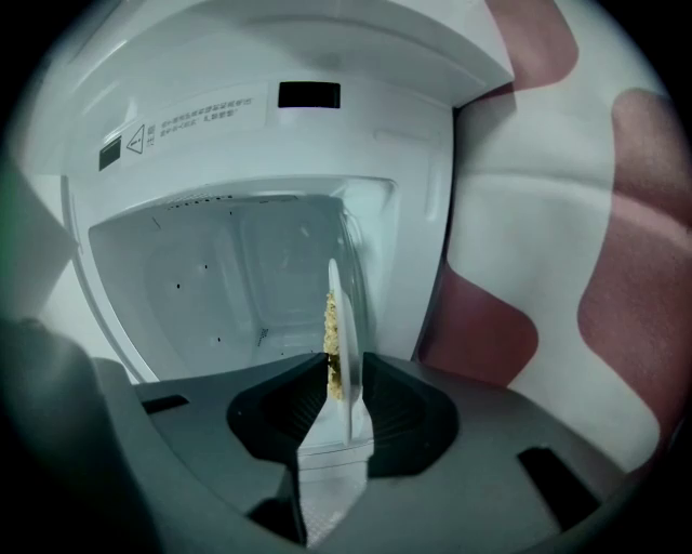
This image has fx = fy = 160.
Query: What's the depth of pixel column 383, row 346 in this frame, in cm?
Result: 10.6 cm
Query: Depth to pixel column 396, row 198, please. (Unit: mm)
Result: 65 mm
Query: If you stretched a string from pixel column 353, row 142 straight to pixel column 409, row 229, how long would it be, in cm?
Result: 4.4 cm
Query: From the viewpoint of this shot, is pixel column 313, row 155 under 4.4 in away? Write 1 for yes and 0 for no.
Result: 1
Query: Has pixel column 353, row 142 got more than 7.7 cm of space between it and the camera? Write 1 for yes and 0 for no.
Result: 0
